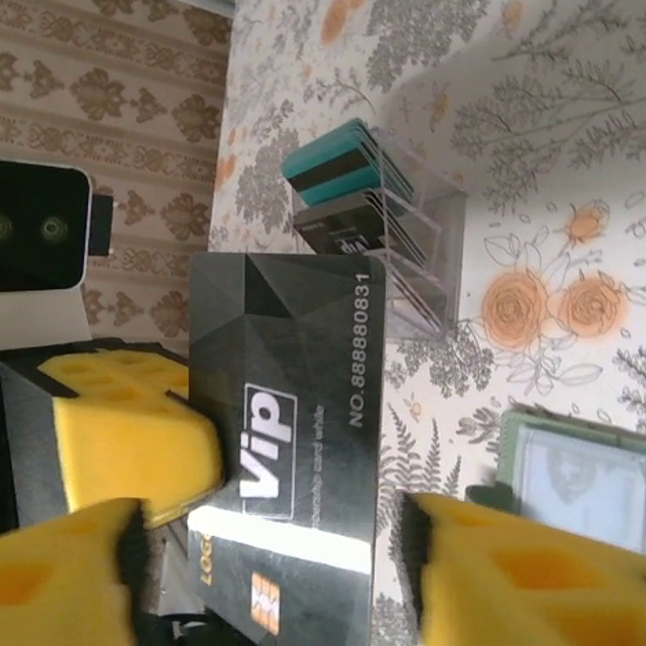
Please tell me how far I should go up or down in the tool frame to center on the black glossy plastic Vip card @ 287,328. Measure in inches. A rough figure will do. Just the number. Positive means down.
-1
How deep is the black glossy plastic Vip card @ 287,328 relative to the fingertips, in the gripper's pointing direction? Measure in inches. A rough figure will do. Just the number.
1
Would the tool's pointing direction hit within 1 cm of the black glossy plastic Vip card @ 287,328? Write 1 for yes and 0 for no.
0
